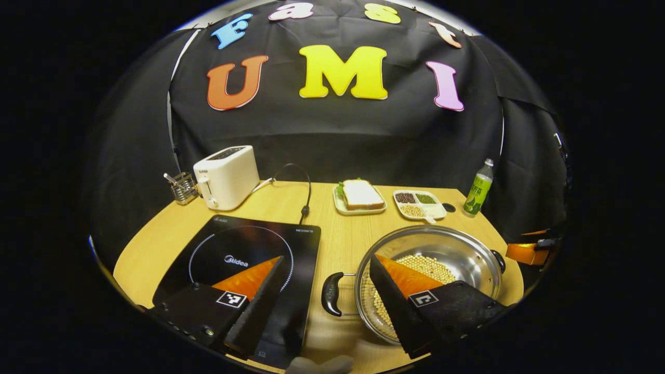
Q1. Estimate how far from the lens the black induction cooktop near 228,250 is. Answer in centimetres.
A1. 22.9

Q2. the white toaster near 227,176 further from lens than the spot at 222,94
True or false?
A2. false

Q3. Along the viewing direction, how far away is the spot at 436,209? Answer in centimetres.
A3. 39.9

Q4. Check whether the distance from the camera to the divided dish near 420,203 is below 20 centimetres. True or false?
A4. false

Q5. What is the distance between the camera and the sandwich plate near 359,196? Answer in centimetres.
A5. 42.1

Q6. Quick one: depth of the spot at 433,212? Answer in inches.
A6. 15.2

